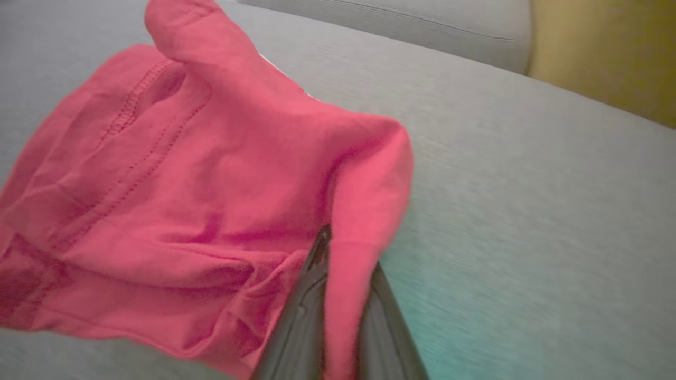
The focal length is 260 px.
- Let me know the depth of the point at <484, 69>. Report lengths in mm.
= 272
- Let me know the depth of the point at <485, 158>. Report lengths in mm.
= 191
- Let me know the depth of the point at <579, 287>. Report lengths in mm.
= 142
- Let me know the depth of the point at <551, 211>. Report lengths in mm.
= 168
